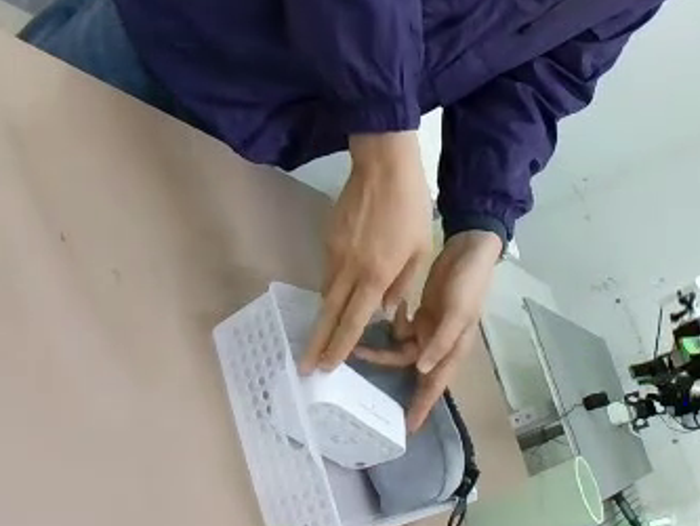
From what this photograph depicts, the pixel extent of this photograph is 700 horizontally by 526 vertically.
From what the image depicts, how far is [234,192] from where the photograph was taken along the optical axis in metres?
0.76

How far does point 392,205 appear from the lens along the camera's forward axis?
546 millimetres

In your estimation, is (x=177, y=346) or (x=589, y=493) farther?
(x=589, y=493)

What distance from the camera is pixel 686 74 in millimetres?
2912

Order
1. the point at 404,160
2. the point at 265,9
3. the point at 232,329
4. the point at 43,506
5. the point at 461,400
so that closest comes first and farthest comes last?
the point at 43,506
the point at 404,160
the point at 232,329
the point at 265,9
the point at 461,400

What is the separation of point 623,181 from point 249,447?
127.99 inches

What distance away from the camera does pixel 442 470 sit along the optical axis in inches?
27.81

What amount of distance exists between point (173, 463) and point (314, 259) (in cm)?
36.9

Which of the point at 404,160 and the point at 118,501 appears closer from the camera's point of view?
the point at 118,501

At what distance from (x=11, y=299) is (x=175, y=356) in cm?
15.5

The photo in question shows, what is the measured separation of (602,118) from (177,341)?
2.97 meters

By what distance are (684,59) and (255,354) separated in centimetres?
277.7

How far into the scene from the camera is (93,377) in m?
0.50

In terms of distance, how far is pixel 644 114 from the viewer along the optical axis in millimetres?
3186

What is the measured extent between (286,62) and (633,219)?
304.8cm

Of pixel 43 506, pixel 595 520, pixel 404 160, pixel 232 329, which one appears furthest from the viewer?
pixel 595 520

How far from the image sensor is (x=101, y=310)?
1.744ft

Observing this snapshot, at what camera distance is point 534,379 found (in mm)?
1821

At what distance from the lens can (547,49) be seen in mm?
752

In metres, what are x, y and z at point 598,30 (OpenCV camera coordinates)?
(0.260, -0.254, 0.766)

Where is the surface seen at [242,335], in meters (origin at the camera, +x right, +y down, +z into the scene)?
(-0.088, 0.058, 0.614)

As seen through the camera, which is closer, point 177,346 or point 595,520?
point 177,346

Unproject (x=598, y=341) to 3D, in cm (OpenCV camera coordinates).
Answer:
(86.4, 27.4, 256.1)
